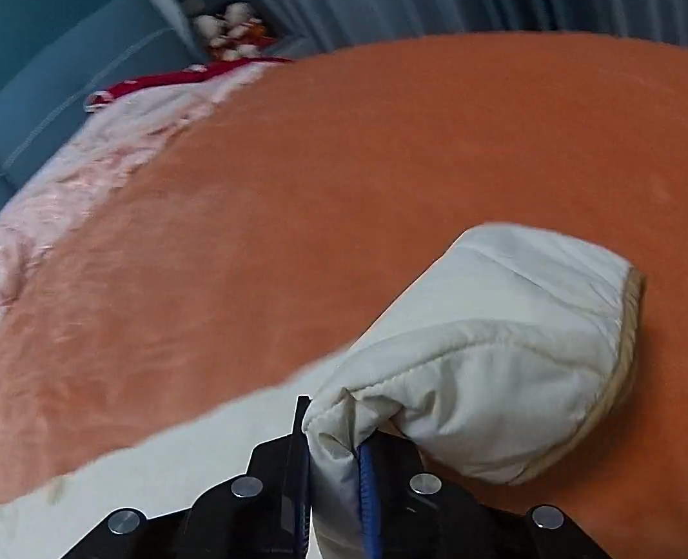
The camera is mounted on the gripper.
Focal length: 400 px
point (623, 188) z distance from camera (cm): 21.9
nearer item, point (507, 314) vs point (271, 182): point (507, 314)
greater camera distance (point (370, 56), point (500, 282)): point (370, 56)
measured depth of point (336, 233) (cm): 32.6
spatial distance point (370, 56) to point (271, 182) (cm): 43.2
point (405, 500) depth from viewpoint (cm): 7.3
